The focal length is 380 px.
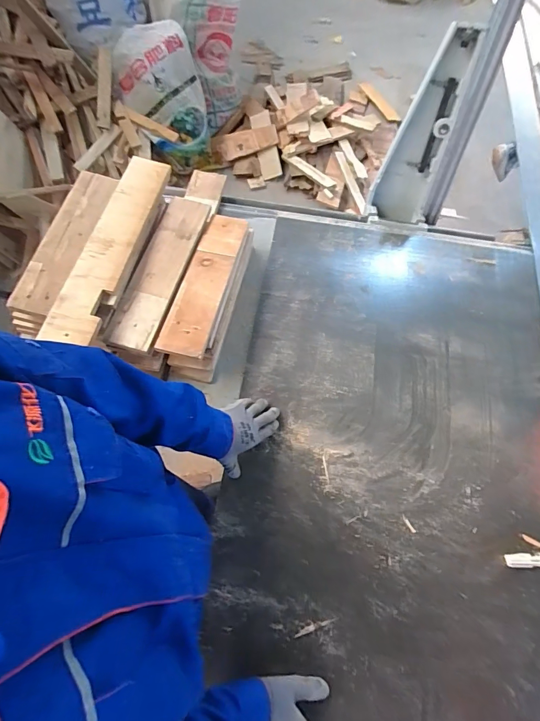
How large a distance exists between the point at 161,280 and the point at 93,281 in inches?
4.95

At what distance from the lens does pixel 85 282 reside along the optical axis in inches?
27.95

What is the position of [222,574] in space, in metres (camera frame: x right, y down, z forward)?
(-0.082, 0.364, 0.655)

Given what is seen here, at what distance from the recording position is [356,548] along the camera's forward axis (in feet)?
2.223

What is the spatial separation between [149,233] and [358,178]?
163.9cm

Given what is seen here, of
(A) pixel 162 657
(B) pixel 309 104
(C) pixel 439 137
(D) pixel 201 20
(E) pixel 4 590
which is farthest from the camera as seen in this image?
(B) pixel 309 104

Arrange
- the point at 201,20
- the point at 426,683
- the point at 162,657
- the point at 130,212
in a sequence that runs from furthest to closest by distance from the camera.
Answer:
the point at 201,20
the point at 130,212
the point at 426,683
the point at 162,657

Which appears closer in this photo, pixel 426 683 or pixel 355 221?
pixel 426 683

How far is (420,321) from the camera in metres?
0.878

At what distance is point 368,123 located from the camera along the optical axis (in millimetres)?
2156

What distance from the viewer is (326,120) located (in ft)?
6.960

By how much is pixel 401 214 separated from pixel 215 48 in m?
1.564

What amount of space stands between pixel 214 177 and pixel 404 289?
57.0 centimetres

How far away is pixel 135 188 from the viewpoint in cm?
82.1

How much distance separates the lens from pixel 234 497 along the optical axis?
2.313 ft

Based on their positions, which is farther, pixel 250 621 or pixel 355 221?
pixel 355 221

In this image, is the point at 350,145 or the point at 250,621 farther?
the point at 350,145

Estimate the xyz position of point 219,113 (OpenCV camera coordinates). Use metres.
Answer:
(-0.271, -1.324, 2.065)

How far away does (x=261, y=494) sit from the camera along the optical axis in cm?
70.6

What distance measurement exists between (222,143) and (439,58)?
1354 millimetres

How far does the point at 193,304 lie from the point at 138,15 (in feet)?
5.859

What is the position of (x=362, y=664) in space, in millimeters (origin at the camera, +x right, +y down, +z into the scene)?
(147, 481, 609)

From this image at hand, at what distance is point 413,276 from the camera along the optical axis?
941mm
